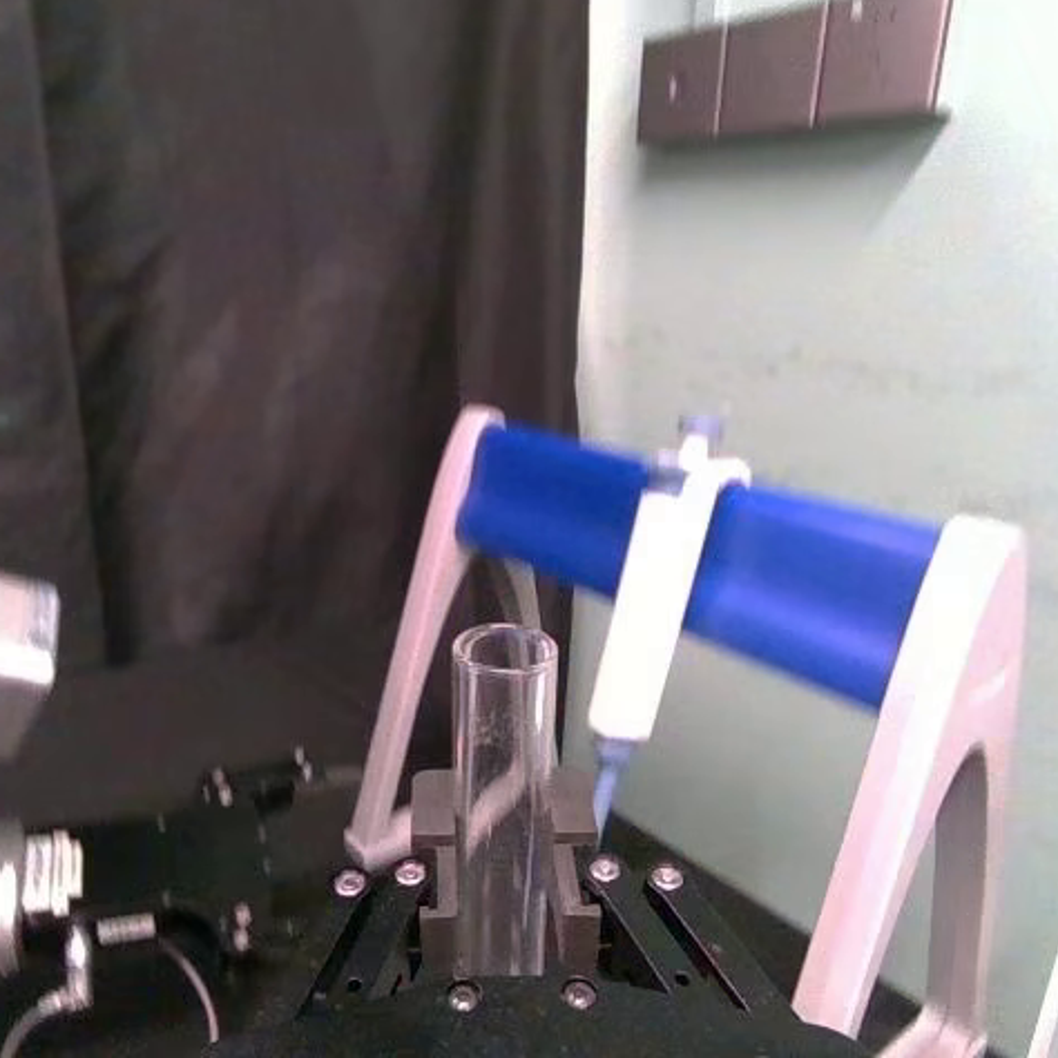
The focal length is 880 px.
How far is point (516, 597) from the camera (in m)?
0.55
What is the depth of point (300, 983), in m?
0.12
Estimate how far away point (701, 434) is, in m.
0.36
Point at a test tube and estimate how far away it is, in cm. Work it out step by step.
Position in the image: (501, 710)
Opposite edges: (454, 800), (547, 800)
Span in pixels = 547 - 454 = 93 px
Real span ≈ 1.5 cm
Depth = focal length * real span / span in pixels = 880 * 1.5 / 93 = 14.2 cm
